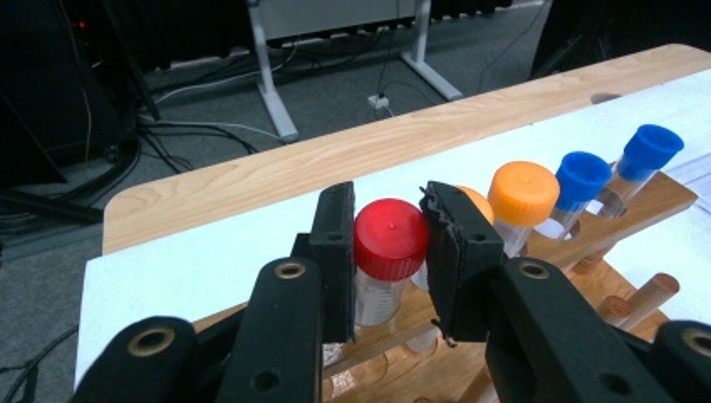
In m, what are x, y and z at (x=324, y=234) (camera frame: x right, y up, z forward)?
(-0.007, -0.007, 0.078)

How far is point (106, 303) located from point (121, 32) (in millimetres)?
1179

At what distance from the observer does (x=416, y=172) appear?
0.317 m

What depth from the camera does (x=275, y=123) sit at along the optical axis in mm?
1452

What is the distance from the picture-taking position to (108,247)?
0.287 m

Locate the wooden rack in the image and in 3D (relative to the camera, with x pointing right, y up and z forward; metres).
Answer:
(638, 209), at (0.130, -0.003, 0.166)

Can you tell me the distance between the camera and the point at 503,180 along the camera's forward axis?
0.121 m

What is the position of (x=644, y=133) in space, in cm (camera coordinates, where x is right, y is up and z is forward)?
(11.4, 2.7, 14.3)

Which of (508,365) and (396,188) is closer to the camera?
(508,365)

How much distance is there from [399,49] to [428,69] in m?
0.340

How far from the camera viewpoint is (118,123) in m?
1.243

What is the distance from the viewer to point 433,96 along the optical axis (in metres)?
1.633

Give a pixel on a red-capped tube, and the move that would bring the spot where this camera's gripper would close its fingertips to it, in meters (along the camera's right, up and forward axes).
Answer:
(386, 247), offset (-0.002, -0.003, -0.027)

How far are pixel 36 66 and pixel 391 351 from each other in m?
1.270

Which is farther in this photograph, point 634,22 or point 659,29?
point 634,22

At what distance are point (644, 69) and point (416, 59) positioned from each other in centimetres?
139.5

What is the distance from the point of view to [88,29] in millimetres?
1244

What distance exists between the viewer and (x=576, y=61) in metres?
1.401

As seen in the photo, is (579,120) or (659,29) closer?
(579,120)
